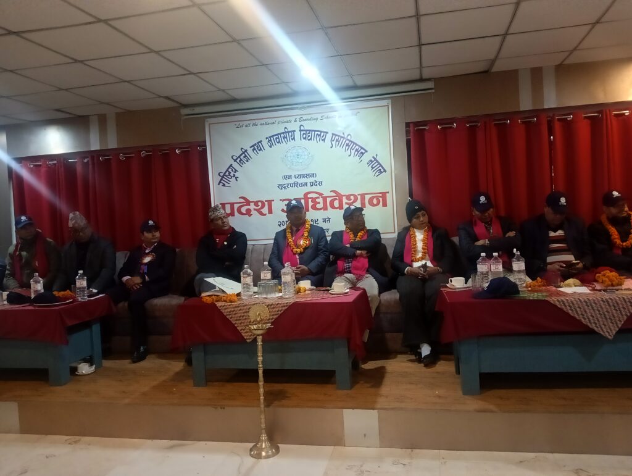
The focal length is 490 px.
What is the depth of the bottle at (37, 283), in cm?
394.9
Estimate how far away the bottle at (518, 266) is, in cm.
308.0
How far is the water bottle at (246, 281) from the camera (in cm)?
364.2
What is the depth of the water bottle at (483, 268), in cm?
317.9
